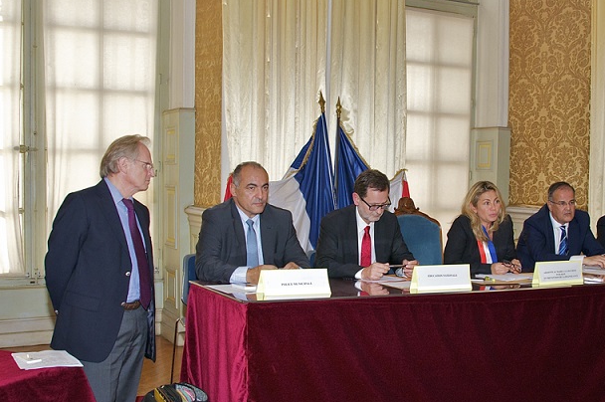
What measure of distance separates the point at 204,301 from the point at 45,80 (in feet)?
12.2

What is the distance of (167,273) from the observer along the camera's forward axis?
22.1ft

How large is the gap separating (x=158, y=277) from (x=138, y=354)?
12.3 ft

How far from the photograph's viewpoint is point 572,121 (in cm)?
693

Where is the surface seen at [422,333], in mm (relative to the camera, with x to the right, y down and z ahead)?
(500, 555, 3109)

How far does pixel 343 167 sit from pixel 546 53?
8.58 feet

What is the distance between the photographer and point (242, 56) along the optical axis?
5501 mm

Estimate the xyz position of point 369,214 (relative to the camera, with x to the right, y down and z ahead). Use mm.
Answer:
(351, 70, 3916)

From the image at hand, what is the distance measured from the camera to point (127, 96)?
21.7ft

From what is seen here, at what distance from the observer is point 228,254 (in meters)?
3.67

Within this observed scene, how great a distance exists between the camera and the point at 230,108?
5.52m

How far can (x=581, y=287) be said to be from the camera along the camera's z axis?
3.48 metres

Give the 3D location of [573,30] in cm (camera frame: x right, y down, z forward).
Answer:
(252, -159, 687)

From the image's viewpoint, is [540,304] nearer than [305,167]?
Yes

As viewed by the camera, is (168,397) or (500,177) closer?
(168,397)

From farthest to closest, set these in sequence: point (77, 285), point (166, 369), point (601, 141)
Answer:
point (601, 141), point (166, 369), point (77, 285)

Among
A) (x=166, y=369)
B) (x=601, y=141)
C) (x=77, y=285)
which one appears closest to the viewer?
(x=77, y=285)

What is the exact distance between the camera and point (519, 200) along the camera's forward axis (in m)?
7.43

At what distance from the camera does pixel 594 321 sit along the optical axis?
11.4ft

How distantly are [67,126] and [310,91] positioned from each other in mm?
2098

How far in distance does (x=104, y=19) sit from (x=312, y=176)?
229 centimetres

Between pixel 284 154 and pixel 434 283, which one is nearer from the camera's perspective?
pixel 434 283

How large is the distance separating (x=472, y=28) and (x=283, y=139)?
3097 millimetres
